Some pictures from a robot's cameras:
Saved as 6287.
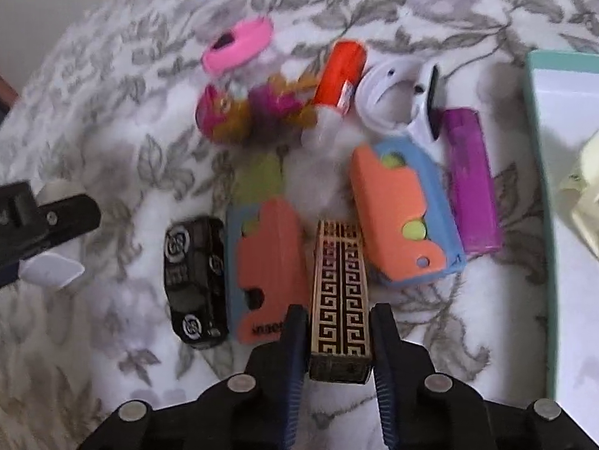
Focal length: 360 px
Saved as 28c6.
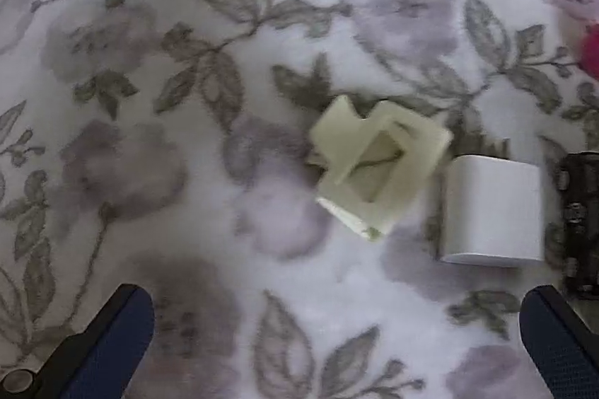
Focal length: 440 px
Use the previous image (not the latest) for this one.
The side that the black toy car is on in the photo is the left.
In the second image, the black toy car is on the right.
